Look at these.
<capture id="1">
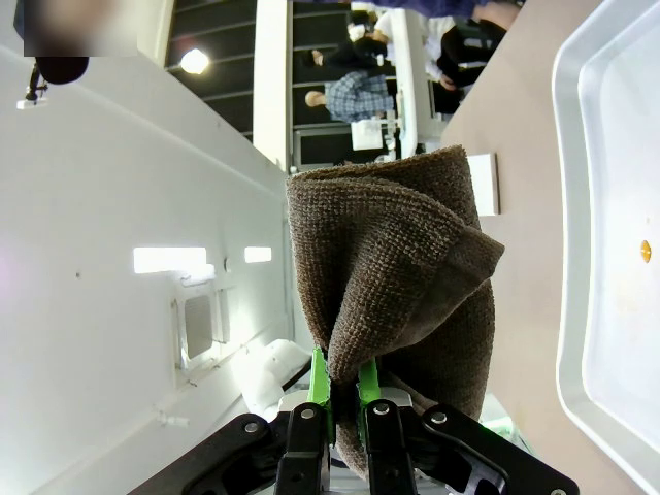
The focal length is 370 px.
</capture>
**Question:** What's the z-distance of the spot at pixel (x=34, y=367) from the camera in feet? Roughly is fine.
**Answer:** 4ft

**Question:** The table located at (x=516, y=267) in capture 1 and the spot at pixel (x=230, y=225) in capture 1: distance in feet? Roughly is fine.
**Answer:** 12ft

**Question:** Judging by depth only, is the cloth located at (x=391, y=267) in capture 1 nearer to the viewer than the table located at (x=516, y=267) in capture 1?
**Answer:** yes

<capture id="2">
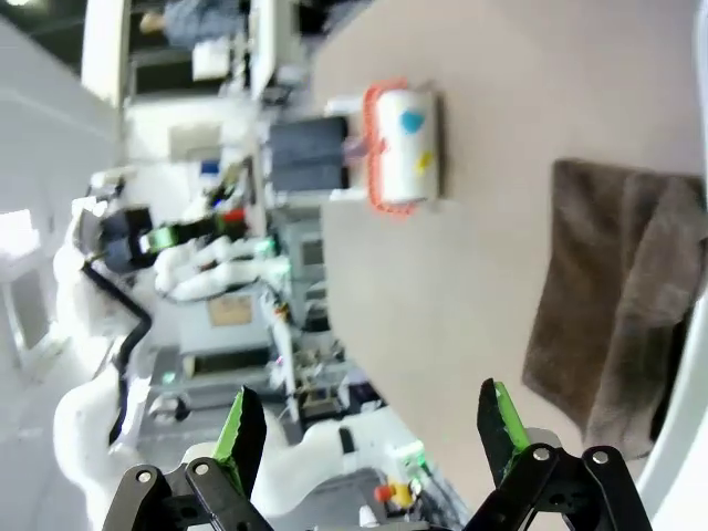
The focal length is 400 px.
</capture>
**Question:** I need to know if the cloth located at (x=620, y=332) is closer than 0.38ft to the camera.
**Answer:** no

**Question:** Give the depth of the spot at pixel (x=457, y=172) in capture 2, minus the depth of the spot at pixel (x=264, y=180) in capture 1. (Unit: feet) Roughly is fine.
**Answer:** -16ft

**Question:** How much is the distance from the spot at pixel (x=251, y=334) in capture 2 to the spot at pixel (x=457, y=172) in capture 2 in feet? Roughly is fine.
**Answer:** 18ft

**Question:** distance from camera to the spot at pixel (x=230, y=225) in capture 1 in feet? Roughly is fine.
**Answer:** 13ft

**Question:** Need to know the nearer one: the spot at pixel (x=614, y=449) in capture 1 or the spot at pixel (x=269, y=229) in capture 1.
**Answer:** the spot at pixel (x=614, y=449) in capture 1

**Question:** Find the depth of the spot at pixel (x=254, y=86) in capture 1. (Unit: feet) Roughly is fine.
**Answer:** 19ft

